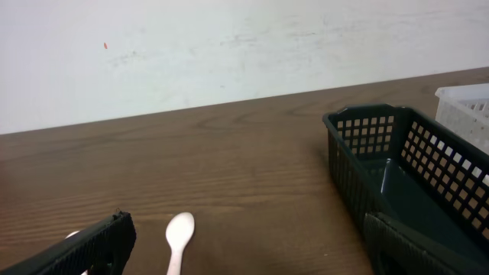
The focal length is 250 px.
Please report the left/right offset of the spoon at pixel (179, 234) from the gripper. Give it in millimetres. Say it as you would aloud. left: seventy-seven millimetres
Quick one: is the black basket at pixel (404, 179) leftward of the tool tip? no
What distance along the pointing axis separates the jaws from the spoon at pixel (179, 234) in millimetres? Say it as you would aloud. one hundred thirty-eight millimetres
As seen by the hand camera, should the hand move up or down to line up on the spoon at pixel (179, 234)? down
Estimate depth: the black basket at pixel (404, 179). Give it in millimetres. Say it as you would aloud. three hundred thirty-five millimetres
